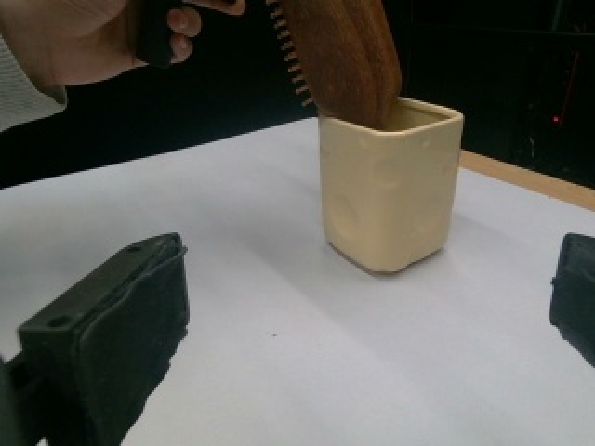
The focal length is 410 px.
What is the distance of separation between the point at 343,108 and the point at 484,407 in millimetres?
197

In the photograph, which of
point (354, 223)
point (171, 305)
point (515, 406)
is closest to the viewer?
point (171, 305)

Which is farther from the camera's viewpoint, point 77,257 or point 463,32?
point 463,32

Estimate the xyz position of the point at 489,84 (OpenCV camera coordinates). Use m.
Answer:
(0.760, -0.548, 1.529)

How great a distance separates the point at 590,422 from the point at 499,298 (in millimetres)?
94

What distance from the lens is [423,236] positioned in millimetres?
287

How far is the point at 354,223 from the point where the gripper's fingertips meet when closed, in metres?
0.176

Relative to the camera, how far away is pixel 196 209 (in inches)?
16.12

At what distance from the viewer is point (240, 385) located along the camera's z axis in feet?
0.728

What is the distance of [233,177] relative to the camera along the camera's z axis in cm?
47.0

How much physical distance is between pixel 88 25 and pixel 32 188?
0.283 metres

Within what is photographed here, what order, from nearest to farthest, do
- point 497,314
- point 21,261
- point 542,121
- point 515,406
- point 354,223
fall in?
point 515,406, point 497,314, point 354,223, point 21,261, point 542,121

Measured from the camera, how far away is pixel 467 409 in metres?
0.195

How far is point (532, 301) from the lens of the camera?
10.14 inches

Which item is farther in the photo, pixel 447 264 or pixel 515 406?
pixel 447 264

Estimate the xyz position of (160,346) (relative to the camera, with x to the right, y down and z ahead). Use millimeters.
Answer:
(-26, 24, 80)

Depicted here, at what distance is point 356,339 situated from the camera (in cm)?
24.4

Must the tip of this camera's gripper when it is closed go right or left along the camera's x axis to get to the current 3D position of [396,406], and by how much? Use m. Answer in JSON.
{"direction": "right", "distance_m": 0.032}

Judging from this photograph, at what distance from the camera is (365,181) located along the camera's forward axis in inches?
10.18

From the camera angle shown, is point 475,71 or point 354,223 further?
point 475,71

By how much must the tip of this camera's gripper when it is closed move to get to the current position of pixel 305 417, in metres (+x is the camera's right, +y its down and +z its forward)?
(-0.015, 0.090, 0.090)

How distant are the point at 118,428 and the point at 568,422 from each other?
0.207 meters

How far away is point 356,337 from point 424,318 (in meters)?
0.047

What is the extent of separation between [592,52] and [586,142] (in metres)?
0.727

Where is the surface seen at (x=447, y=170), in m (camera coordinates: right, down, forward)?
(0.103, -0.037, 0.271)

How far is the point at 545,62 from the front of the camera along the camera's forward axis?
161.3 cm

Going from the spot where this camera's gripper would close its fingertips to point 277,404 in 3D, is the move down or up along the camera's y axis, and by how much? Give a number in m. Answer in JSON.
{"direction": "down", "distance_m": 0.087}
